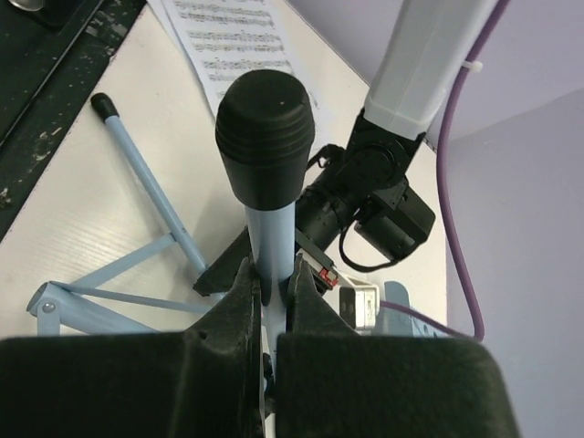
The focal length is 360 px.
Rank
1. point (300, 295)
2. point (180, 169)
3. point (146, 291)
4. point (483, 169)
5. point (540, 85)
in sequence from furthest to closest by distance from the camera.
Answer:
point (483, 169) → point (540, 85) → point (180, 169) → point (146, 291) → point (300, 295)

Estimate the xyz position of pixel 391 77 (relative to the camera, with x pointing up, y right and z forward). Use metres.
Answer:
(0.108, 0.073, 0.268)

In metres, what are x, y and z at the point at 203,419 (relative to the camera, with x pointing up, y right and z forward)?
(-0.023, -0.010, 0.041)

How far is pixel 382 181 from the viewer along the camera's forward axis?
324 millimetres

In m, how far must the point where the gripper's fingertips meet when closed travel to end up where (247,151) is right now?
0.090

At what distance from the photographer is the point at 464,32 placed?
0.760 ft

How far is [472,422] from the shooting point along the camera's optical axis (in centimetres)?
2.9

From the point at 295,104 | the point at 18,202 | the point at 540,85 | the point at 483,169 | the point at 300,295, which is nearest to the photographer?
the point at 295,104

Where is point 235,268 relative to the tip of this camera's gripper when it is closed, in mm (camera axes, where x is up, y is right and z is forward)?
(-26, -50, 195)

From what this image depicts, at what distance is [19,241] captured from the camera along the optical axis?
28.7cm

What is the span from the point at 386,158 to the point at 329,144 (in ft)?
0.312

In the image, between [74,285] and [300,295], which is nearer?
[300,295]

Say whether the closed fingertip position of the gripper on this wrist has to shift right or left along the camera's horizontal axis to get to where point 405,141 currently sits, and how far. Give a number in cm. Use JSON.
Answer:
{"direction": "right", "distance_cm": 9.8}

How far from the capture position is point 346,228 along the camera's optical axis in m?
0.383

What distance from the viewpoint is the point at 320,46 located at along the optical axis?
648 millimetres

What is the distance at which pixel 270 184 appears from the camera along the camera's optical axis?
0.074 metres

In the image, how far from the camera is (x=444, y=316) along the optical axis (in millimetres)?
718

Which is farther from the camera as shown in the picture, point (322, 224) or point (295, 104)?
point (322, 224)

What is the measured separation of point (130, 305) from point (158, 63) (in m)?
0.273

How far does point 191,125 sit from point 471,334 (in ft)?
2.060

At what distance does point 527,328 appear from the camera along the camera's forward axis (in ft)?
2.030

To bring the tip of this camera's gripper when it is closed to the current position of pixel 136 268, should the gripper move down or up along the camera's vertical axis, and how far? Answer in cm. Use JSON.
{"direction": "down", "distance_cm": 2.6}

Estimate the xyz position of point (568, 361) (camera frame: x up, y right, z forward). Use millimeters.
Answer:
(-222, 433, 558)

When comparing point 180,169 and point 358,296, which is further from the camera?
point 180,169

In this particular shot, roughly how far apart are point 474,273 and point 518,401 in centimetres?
24.2

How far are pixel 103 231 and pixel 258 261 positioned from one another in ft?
0.902

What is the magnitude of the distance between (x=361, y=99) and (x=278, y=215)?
0.671m
